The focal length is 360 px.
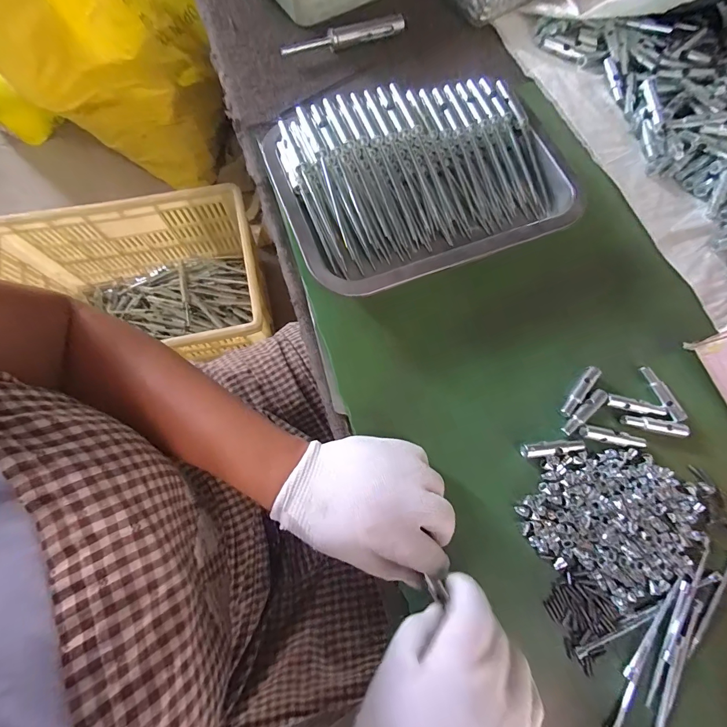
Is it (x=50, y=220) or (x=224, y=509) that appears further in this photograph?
(x=50, y=220)

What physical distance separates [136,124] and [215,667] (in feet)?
3.662

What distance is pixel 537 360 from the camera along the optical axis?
0.318 metres

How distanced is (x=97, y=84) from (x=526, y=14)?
88.1 cm

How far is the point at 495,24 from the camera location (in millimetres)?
438

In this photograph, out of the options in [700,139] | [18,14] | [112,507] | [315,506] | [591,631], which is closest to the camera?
[112,507]

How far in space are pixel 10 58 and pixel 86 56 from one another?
13.3 centimetres

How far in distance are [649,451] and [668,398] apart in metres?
0.049

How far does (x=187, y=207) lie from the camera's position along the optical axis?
0.740 metres

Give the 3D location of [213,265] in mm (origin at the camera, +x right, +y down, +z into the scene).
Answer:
(-370, -240, 895)

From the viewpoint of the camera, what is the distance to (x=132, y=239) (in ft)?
2.634

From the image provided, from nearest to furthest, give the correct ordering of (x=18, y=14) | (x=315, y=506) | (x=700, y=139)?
(x=315, y=506)
(x=700, y=139)
(x=18, y=14)

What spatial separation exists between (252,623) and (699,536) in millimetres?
387

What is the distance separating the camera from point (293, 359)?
1.452ft

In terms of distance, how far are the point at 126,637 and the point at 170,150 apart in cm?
111.3

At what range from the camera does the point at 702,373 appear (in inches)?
13.07

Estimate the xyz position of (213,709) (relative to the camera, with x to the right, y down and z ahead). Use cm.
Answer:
(-7.8, 18.0, 18.9)

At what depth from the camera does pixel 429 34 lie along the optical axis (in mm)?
415

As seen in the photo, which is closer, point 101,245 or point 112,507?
point 112,507

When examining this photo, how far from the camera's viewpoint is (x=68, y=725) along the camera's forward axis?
0.137 meters

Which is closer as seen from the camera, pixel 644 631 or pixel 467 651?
pixel 467 651

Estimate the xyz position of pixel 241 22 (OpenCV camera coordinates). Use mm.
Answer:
(-136, -379, 405)

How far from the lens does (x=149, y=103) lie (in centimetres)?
84.9
